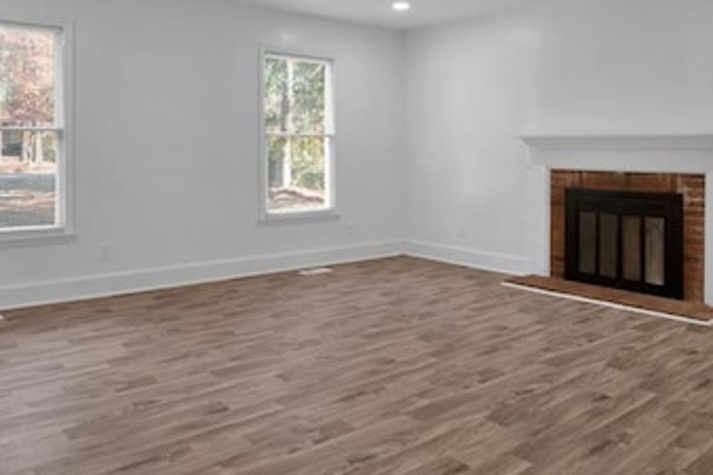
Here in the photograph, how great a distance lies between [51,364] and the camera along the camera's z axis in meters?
3.77

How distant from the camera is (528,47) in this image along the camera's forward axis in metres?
6.10

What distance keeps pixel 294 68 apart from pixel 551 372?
4224mm

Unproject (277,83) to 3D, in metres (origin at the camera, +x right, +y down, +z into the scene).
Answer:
(-0.82, -1.60, 6.45)

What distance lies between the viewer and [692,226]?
16.9 feet

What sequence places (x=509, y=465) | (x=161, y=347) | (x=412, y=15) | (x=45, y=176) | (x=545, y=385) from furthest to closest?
(x=412, y=15) → (x=45, y=176) → (x=161, y=347) → (x=545, y=385) → (x=509, y=465)

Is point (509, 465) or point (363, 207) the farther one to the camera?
point (363, 207)

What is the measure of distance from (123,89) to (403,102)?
3.31 metres

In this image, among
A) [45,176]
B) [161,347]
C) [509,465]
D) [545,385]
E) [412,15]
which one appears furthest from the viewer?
[412,15]

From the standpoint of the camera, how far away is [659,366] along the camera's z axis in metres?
3.77

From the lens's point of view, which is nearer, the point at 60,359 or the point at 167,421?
the point at 167,421

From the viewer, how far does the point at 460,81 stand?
6776mm

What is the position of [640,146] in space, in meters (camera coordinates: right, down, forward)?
(2.38, -0.78, 5.34)

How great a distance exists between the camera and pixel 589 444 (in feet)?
9.20

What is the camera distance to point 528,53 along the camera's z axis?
6.10m

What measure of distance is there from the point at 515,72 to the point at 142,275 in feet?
13.2

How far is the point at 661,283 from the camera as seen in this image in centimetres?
537

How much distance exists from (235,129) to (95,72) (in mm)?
1373

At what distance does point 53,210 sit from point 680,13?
17.5 ft

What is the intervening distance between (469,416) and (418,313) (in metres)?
1.88

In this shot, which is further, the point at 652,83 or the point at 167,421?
the point at 652,83

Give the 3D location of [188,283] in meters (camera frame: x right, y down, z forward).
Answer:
(-1.52, 0.39, 5.90)

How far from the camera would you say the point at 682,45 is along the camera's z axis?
5.05 metres
